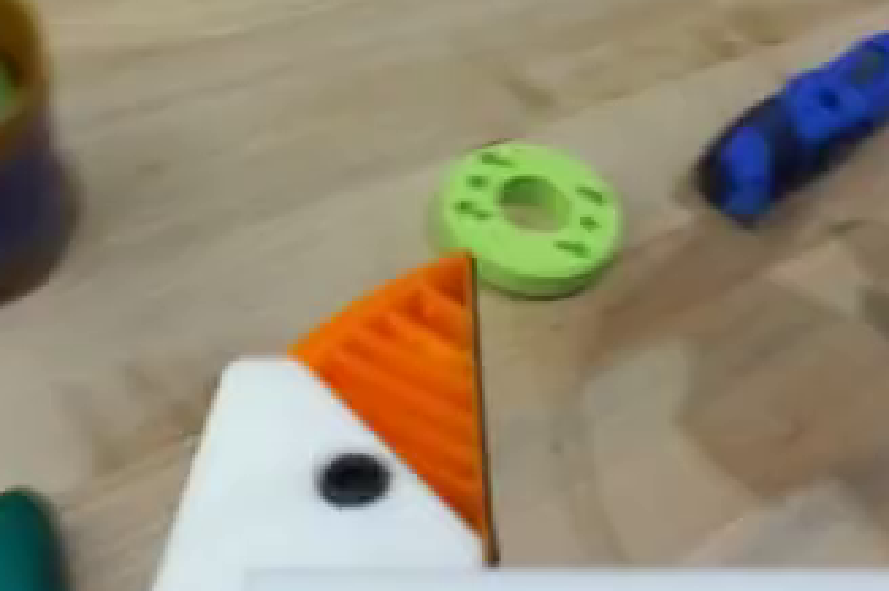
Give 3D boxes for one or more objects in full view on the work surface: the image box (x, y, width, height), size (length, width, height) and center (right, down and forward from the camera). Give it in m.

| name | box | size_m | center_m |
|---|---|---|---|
| green tape roll | [434, 141, 189, 157] | [0.085, 0.084, 0.022] | [0.040, -0.033, 0.479] |

